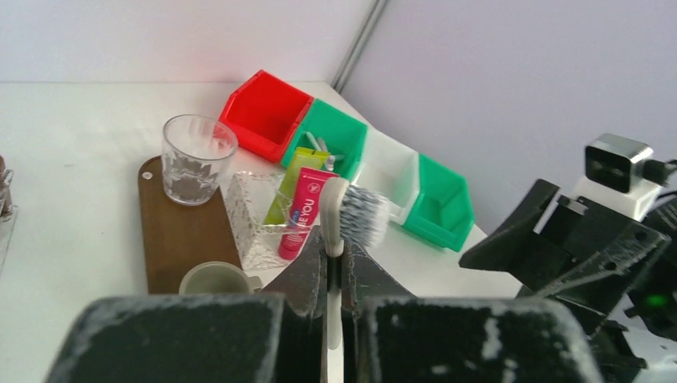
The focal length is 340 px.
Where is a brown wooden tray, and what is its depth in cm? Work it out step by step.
Location: (189, 239)
Opposite edges: (142, 227), (227, 219)
Apparent size = sqrt((227 - 142)^2 + (227 - 219)^2) = 85 px
True size ≈ 9.8 cm
Distance from the camera = focal length * true size / apparent size = 340 * 9.8 / 85 = 39.2 cm
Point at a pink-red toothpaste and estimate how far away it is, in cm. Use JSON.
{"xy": [314, 177], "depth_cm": 39.6}
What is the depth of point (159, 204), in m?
0.419
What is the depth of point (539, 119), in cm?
70.8
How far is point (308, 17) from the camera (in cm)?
75.4
